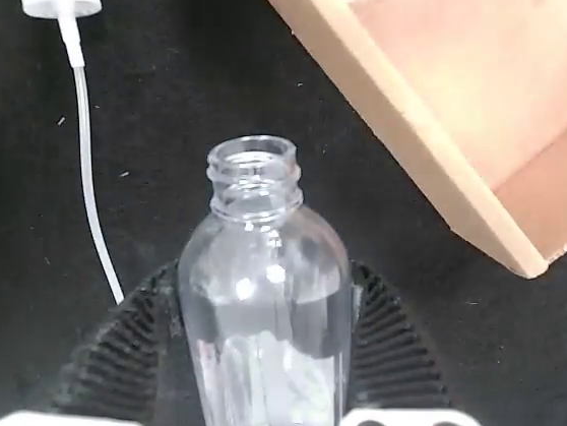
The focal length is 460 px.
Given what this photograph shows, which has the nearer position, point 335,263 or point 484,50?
point 335,263

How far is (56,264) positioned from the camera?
17.6cm

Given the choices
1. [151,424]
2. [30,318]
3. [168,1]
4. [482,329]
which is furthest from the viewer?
[482,329]

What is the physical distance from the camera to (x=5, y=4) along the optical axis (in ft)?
0.500

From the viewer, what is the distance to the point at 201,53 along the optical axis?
16.4 cm

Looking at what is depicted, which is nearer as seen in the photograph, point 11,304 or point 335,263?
point 335,263

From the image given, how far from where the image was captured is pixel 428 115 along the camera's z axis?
126 millimetres

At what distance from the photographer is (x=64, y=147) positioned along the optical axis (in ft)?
0.544

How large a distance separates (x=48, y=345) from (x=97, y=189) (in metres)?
0.069

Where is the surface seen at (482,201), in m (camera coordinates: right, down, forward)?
(0.057, -0.003, 0.136)

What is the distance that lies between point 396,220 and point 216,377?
0.334 feet

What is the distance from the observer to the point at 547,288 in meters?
0.204

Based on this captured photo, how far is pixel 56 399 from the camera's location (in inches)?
3.16

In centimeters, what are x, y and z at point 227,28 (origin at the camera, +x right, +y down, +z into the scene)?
(-2.0, -6.5, 16.3)

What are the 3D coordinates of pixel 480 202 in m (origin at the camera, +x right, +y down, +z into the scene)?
(0.057, -0.003, 0.136)

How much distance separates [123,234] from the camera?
0.176m

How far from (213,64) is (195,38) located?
0.42 inches

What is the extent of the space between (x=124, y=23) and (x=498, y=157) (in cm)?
14.8

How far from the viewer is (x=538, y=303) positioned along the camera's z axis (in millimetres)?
206

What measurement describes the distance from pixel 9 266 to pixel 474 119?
0.613 ft

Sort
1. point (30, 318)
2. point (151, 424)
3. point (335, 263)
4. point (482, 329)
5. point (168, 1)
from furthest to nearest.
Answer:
point (482, 329) → point (30, 318) → point (168, 1) → point (335, 263) → point (151, 424)

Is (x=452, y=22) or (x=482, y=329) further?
(x=482, y=329)

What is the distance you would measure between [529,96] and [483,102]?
18 mm
